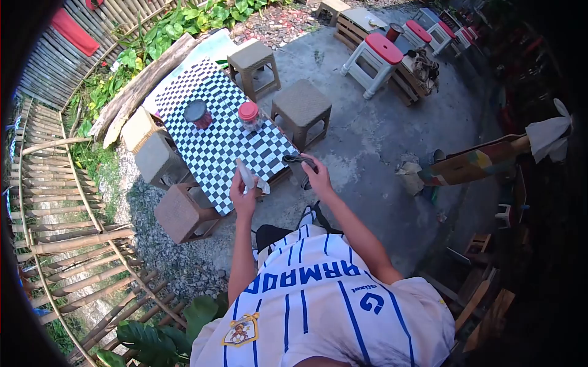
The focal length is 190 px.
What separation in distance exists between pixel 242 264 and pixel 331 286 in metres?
0.268

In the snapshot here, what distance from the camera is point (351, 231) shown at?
476 millimetres

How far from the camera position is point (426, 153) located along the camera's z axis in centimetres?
167.0

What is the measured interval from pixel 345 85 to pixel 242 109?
3.876 ft

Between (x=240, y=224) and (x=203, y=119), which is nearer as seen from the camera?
(x=240, y=224)

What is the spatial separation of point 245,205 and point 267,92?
137.7cm

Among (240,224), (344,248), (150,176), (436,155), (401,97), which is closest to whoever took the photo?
(344,248)

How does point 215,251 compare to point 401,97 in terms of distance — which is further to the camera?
point 401,97

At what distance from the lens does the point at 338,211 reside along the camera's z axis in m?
0.518

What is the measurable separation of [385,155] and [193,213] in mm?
1637

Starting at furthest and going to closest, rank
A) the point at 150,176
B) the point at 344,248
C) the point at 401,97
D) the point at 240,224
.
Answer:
the point at 401,97
the point at 150,176
the point at 240,224
the point at 344,248

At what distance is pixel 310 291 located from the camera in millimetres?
272

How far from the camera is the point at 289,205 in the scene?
1.514 m

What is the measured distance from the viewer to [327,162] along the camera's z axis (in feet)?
5.075

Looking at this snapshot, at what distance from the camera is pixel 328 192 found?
528 mm

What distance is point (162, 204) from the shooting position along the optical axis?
969 mm

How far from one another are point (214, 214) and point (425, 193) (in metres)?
1.842

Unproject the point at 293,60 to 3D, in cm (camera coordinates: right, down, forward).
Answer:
(1.0, -118.9, 165.1)

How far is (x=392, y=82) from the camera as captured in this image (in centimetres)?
158.0

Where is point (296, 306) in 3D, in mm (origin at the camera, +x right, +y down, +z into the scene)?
(6, 202, 245)

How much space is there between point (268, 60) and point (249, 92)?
0.293m

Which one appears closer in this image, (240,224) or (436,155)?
(240,224)

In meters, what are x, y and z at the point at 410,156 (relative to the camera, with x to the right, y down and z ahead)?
(1.200, -0.213, 1.645)
